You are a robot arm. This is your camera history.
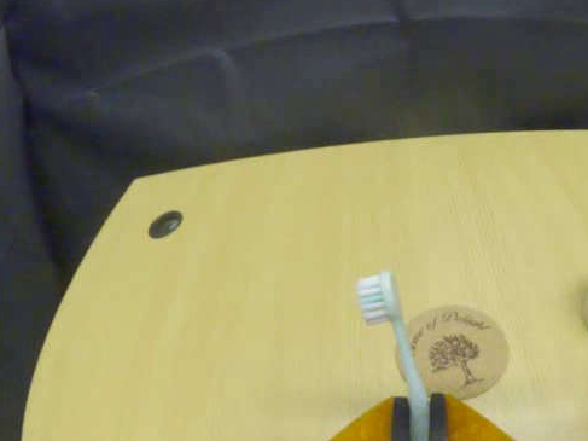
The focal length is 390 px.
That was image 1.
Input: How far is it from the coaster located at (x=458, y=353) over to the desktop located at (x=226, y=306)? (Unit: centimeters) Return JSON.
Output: {"value_cm": 26.4}
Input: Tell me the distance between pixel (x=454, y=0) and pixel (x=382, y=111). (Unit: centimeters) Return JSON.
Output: {"value_cm": 28.0}
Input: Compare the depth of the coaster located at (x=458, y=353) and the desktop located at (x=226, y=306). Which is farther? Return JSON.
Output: {"value": "desktop"}
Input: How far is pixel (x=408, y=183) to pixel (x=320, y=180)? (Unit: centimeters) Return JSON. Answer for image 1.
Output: {"value_cm": 13.5}
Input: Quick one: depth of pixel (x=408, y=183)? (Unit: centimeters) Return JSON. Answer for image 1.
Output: {"value_cm": 52.4}
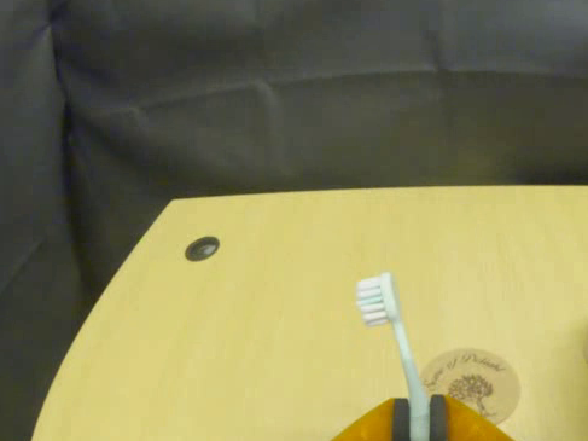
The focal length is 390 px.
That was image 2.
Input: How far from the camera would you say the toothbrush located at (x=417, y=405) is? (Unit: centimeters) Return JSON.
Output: {"value_cm": 11.9}
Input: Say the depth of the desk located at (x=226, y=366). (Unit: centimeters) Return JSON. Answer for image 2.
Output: {"value_cm": 43.1}
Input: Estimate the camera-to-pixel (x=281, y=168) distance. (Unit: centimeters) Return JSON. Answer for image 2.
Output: {"value_cm": 84.5}
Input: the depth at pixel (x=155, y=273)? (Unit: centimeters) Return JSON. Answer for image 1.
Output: {"value_cm": 52.6}
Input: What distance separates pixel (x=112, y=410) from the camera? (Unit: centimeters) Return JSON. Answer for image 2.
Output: {"value_cm": 40.6}
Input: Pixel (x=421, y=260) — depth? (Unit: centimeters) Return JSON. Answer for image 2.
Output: {"value_cm": 50.3}
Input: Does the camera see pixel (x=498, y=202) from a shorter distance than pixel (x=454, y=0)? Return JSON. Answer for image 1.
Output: {"value": true}
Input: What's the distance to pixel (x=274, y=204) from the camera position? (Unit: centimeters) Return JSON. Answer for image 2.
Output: {"value_cm": 72.6}
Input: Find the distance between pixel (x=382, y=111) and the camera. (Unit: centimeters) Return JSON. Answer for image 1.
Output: {"value_cm": 70.7}
